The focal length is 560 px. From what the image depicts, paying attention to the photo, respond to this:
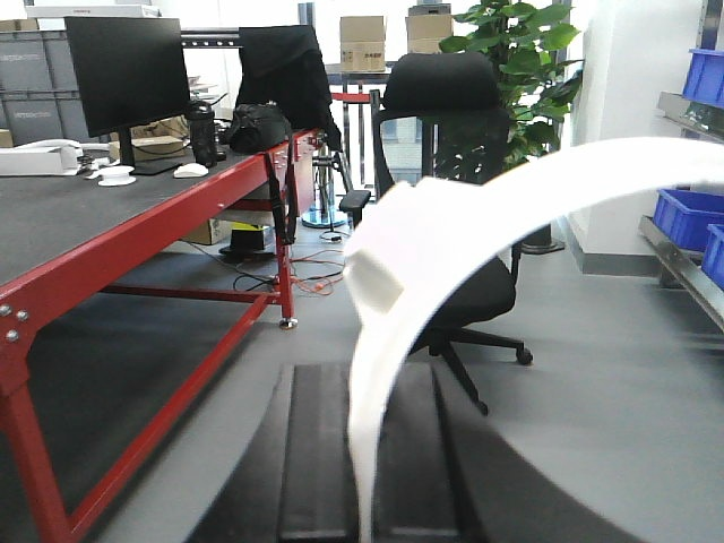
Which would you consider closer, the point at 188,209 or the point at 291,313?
the point at 188,209

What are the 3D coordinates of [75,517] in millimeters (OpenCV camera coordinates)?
(-653, 605, 1291)

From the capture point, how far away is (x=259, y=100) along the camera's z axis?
2.397m

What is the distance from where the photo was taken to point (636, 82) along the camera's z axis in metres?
2.323

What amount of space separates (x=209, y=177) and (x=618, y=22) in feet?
5.709

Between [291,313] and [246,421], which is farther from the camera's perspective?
[291,313]

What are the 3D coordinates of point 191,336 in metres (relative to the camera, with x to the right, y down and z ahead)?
(-0.691, 0.342, 2.296)

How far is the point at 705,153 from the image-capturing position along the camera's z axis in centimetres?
8.0

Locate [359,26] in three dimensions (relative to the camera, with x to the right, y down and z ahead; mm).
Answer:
(-12, -1197, 2982)

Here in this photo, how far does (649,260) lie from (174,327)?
212.6cm

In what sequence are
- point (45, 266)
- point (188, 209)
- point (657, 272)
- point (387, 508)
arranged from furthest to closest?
point (657, 272)
point (188, 209)
point (45, 266)
point (387, 508)

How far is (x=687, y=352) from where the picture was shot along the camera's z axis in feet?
6.745

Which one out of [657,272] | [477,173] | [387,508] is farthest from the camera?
[657,272]

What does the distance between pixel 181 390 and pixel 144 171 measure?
0.699 metres

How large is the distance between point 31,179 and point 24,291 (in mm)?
931

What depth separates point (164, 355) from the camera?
216.7 cm

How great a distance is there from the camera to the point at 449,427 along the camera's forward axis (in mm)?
86

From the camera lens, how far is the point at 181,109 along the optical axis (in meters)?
1.943

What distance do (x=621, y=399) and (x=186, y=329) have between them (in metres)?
1.659

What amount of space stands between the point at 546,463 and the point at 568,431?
0.527ft

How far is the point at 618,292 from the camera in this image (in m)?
2.505

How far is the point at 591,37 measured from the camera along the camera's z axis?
268.8 cm
